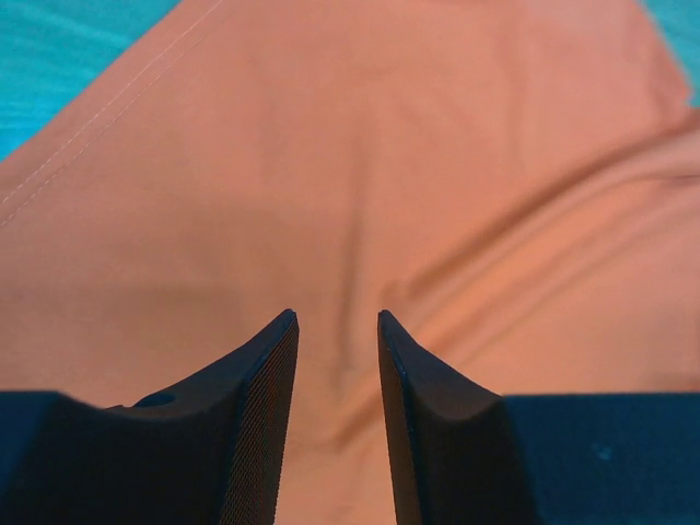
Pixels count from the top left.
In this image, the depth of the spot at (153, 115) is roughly 200 millimetres.
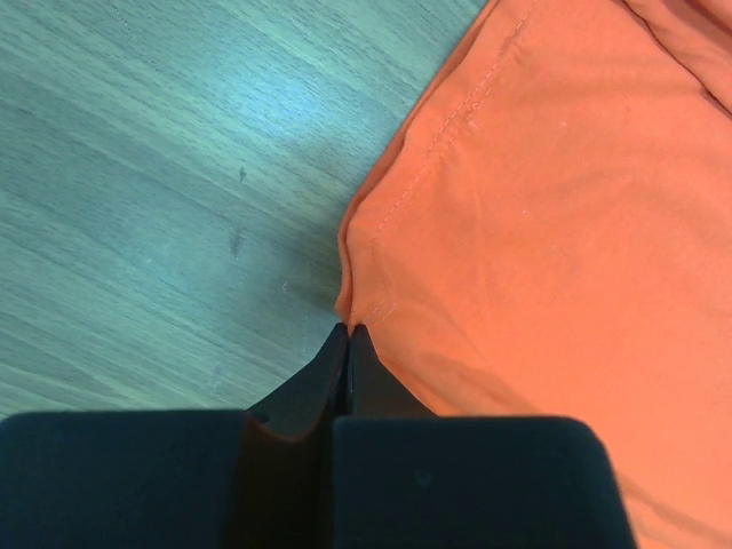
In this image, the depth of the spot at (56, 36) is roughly 153 millimetres.
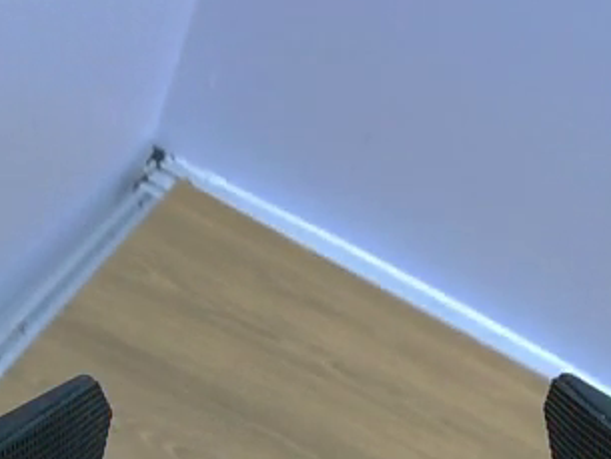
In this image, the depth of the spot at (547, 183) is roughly 786 millimetres.
